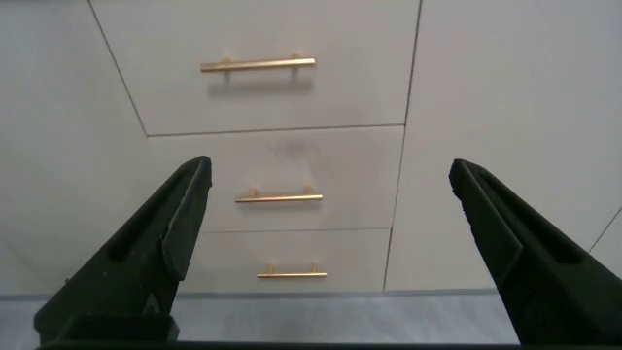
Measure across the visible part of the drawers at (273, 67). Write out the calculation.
Real size ≈ 37.4 cm
Edges: (120, 67), (408, 67)
Apparent size = 408 − 120 = 288 px
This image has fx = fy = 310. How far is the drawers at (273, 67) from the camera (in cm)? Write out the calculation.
Distance from the camera = focal length × real size ÷ apparent size = 310 × 37.4 ÷ 288 = 40.3 cm
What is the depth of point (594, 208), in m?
0.528
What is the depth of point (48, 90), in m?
0.436
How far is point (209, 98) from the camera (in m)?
0.434
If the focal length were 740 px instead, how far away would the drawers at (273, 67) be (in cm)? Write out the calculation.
Distance from the camera = focal length × real size ÷ apparent size = 740 × 37.4 ÷ 288 = 96.1 cm
